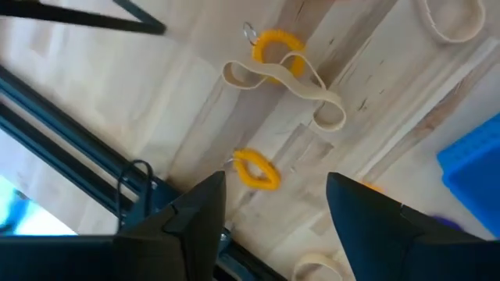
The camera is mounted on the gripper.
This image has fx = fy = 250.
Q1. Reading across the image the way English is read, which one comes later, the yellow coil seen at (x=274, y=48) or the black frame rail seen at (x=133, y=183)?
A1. the yellow coil

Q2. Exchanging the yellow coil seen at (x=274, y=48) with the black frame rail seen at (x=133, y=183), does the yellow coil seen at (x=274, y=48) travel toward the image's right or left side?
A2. left

